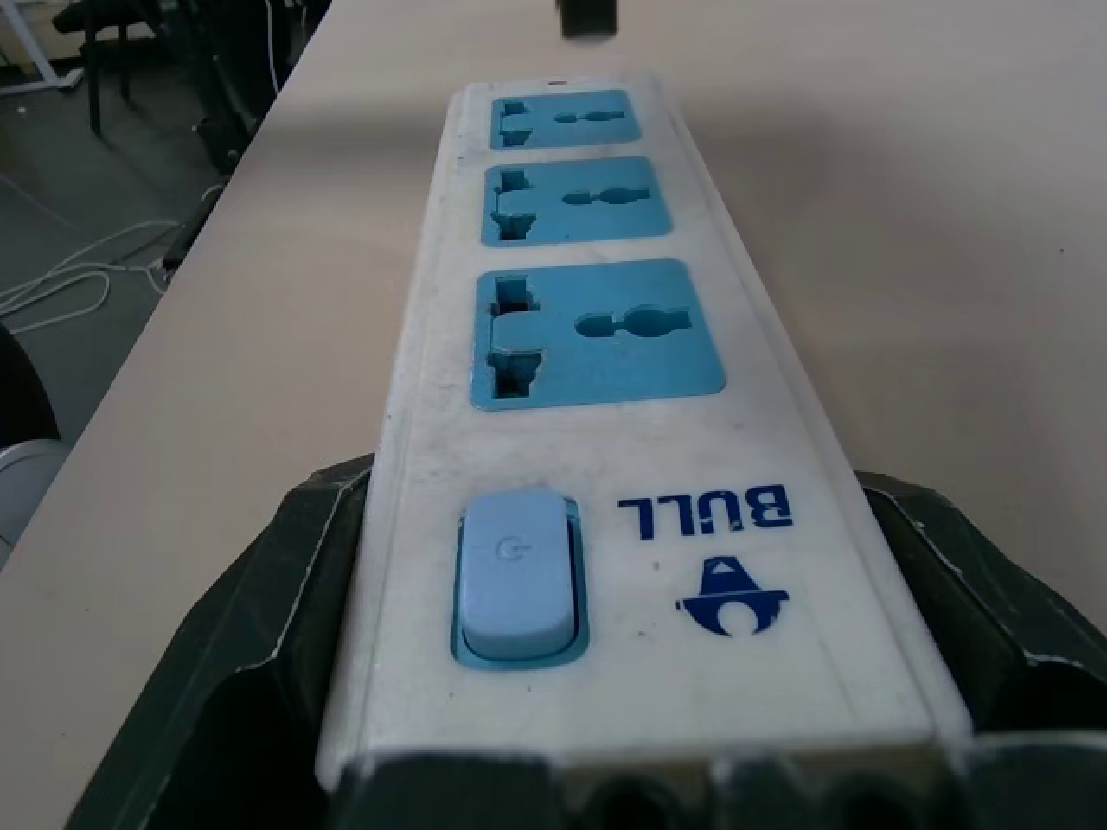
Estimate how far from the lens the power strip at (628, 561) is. About 0.068 m
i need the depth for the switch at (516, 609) About 0.063 m
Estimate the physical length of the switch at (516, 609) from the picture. About 0.017 m
